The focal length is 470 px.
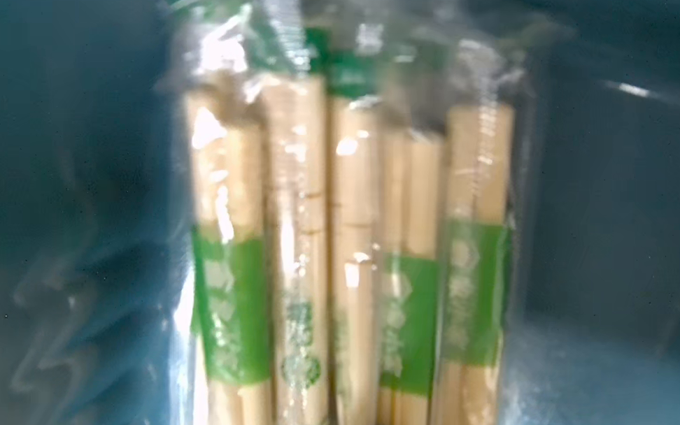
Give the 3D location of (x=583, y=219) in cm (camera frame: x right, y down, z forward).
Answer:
(4.7, 0.1, 8.9)

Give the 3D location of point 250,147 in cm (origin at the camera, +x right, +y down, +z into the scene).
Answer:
(-1.5, -1.0, 7.9)

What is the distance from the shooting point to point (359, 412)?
0.095 m

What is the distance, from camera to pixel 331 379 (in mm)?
96

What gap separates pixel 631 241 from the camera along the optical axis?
8.9 cm

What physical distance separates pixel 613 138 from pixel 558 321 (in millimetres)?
36

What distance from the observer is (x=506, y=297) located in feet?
0.312

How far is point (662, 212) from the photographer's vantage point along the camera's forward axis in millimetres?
86

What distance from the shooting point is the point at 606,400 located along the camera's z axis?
100 millimetres

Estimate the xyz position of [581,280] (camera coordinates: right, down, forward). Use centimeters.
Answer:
(4.9, 1.3, 9.3)

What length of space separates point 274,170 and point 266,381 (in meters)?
0.041

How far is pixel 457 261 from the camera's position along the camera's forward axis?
9.0cm

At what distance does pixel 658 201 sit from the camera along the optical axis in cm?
8.5

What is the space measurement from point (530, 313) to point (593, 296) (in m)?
0.013

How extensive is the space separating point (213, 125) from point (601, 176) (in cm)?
7.0

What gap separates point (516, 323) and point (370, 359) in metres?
0.032

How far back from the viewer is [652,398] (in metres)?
0.098
